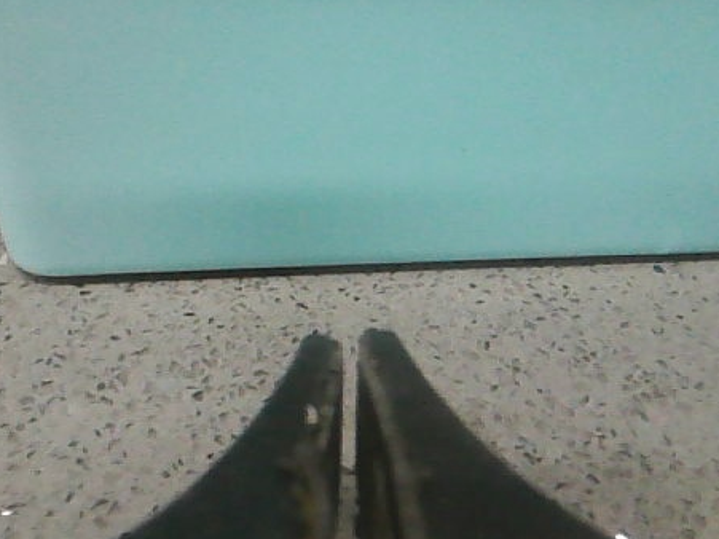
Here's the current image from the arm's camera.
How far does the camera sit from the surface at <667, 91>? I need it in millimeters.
Depth: 180 millimeters.
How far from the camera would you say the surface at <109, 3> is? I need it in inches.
5.6 inches.
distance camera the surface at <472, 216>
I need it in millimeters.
198 millimeters or so.
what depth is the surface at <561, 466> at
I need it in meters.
Roughly 0.167 meters from the viewpoint.
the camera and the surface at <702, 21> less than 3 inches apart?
no
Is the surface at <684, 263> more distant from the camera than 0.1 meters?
yes
